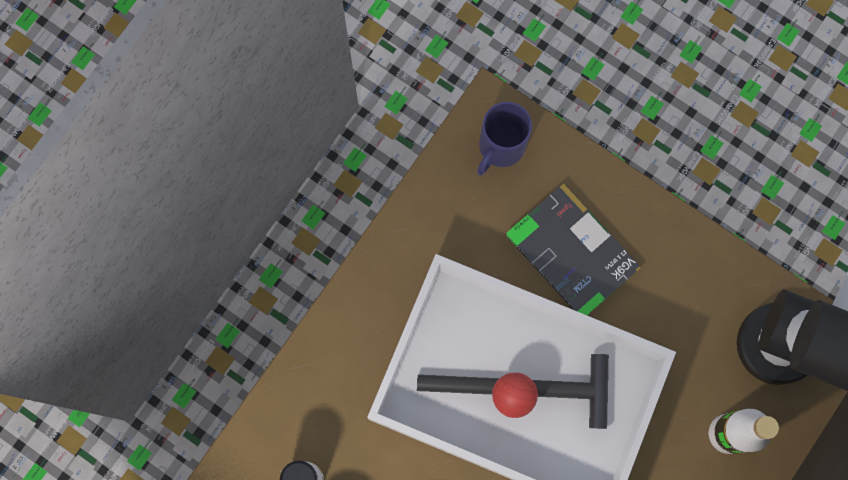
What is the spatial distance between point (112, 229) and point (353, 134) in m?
1.074

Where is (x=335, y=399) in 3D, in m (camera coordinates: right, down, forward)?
(-0.133, 0.240, 2.047)

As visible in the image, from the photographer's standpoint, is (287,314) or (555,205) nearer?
(555,205)

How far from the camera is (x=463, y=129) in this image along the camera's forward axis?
6.963 ft

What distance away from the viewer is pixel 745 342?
2.030 m

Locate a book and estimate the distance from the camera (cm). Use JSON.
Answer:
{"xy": [573, 250], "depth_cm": 207.5}

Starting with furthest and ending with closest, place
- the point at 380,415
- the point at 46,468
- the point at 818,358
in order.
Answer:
1. the point at 46,468
2. the point at 380,415
3. the point at 818,358

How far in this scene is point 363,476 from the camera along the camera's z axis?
2.027m

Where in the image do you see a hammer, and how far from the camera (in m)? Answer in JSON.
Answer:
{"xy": [542, 386], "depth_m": 2.024}

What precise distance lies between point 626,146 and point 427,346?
3.599 ft

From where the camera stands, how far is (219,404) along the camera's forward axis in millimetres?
2891

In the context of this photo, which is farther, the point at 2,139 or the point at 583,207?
the point at 2,139

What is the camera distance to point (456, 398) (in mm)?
2046

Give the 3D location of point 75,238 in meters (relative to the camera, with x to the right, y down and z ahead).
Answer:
(-0.479, -0.002, 1.868)

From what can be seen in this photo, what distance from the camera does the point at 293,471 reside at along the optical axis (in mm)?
1896

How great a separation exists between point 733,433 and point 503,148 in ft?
1.716

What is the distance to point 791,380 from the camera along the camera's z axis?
2.021 m

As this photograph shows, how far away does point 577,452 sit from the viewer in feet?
6.667

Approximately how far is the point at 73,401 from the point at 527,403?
87.0 centimetres
